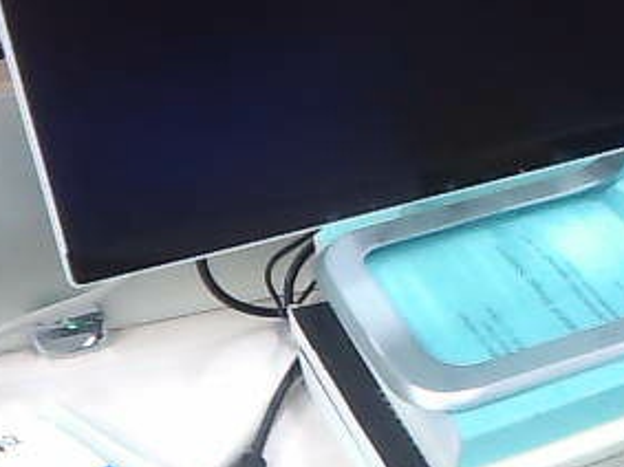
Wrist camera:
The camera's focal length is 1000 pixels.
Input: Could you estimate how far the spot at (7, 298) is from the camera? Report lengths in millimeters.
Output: about 623 mm
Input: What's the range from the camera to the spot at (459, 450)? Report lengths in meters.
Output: about 0.428 m
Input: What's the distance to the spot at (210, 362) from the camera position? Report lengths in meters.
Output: about 0.624 m
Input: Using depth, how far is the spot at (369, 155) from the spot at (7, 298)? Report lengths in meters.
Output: about 0.306 m
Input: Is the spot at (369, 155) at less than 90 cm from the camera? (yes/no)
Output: yes
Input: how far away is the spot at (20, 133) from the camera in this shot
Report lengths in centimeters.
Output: about 57.8 cm
